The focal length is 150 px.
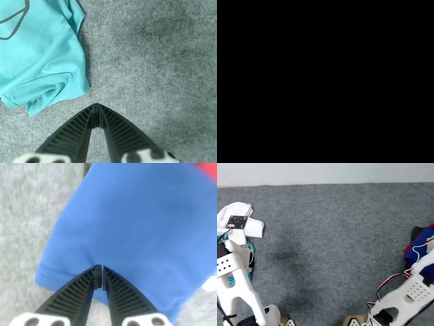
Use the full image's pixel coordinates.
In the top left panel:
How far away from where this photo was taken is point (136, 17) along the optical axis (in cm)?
20.4

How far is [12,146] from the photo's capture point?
26.4cm

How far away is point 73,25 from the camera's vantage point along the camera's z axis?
0.653 ft

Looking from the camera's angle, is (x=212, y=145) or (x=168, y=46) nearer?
(x=168, y=46)

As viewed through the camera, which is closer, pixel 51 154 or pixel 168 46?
pixel 51 154

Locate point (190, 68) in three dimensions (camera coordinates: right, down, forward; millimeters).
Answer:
(115, -19, 214)

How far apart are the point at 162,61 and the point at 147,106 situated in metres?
0.07

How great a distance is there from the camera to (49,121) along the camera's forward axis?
9.77 inches

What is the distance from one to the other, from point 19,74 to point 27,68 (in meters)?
0.01

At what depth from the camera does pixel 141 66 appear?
218 mm

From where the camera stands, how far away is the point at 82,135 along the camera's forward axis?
0.305 feet

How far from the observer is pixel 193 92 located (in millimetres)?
222

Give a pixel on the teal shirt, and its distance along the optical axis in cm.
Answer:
(37, 57), 19.3 cm

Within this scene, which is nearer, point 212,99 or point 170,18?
point 170,18

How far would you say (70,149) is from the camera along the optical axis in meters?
0.08

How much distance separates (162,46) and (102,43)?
0.268ft

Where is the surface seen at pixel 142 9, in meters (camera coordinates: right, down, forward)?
(0.045, -0.095, 0.201)

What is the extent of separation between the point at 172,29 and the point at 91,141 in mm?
206
